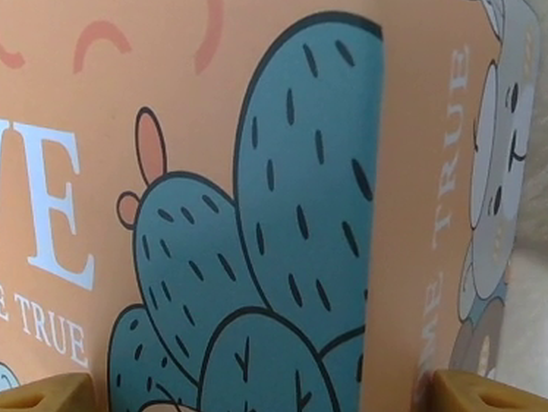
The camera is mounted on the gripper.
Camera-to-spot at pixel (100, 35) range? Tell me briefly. About 75 mm.
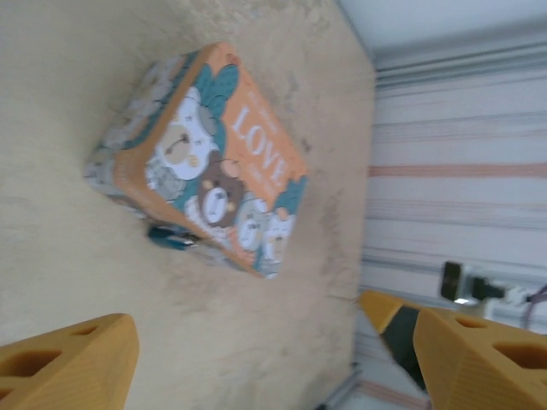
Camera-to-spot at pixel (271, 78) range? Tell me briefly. About 427 mm.
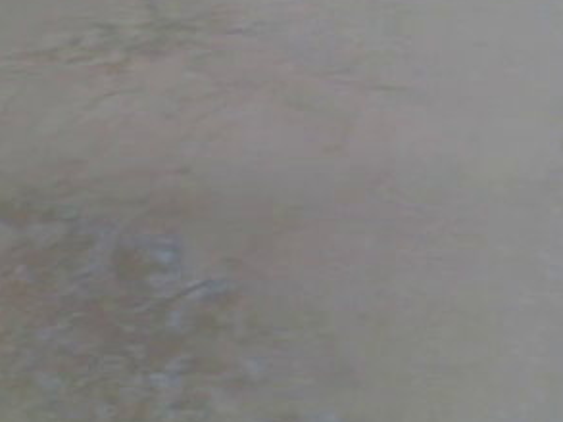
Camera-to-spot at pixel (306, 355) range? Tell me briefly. About 249 mm.
